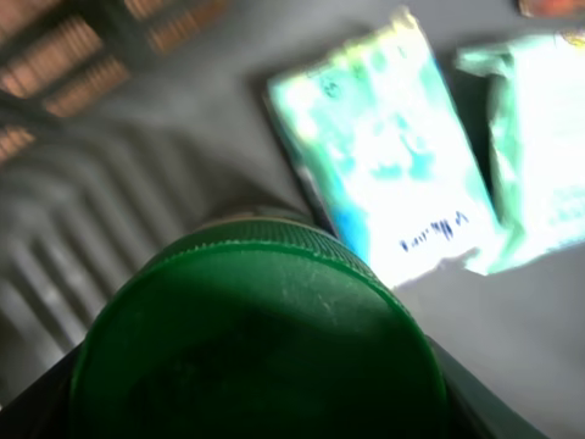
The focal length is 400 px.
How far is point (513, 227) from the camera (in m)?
0.127
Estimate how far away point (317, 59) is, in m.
0.144
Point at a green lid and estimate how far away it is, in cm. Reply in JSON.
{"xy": [254, 340], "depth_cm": 6.4}
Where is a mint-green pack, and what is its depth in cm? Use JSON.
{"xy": [562, 72], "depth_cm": 11.9}
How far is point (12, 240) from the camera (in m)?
0.147
